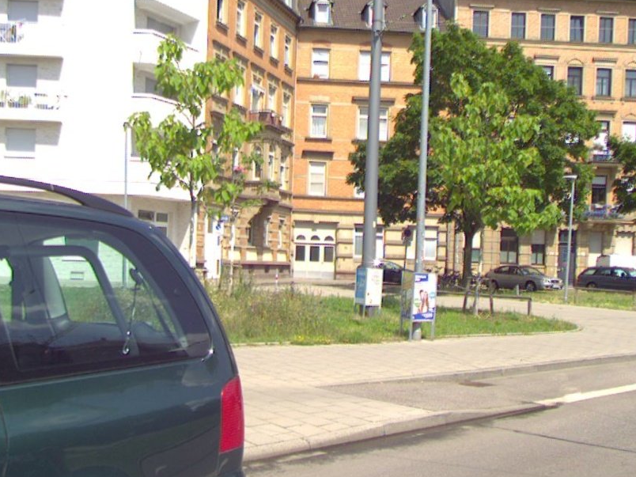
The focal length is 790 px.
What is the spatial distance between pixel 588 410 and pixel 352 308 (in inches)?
468

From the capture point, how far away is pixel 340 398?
858 centimetres

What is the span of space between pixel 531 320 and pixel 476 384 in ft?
33.9

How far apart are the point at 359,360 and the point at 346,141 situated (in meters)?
40.6

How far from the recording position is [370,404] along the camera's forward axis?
27.2 ft

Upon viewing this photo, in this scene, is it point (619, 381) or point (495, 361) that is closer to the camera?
point (619, 381)

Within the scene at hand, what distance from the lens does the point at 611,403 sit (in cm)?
965

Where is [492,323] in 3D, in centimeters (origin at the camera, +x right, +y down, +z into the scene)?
(406, 193, 1889)

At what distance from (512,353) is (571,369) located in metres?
0.98

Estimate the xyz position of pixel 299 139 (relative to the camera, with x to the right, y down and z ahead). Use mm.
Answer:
(-1303, -6117, 51094)

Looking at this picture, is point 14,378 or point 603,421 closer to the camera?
point 14,378

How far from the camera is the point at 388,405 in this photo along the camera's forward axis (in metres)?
8.33

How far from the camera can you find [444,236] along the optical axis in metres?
52.3

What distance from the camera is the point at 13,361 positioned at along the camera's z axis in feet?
12.0

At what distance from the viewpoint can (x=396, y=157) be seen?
3377cm

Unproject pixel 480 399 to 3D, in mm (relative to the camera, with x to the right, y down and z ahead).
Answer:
(1877, 1809, 9317)

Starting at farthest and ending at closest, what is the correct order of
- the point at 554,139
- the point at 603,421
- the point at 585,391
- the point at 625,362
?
1. the point at 554,139
2. the point at 625,362
3. the point at 585,391
4. the point at 603,421

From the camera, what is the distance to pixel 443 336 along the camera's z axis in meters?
15.6

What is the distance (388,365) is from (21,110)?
1072 inches

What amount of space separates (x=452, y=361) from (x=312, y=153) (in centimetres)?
3962

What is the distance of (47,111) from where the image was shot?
1329 inches

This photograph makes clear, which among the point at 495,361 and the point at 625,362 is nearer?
the point at 495,361

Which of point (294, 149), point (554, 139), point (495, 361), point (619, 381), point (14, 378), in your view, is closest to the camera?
point (14, 378)
